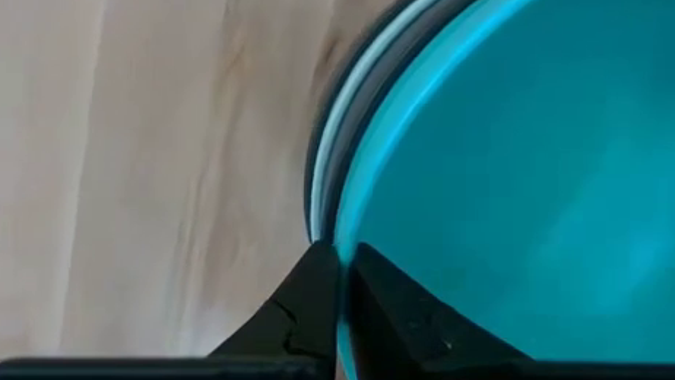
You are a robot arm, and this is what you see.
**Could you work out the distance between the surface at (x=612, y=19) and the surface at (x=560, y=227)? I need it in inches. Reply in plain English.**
Somewhere around 2.5in.

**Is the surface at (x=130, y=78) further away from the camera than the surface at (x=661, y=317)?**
Yes

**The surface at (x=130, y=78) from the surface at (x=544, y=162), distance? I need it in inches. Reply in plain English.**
Around 6.4in.

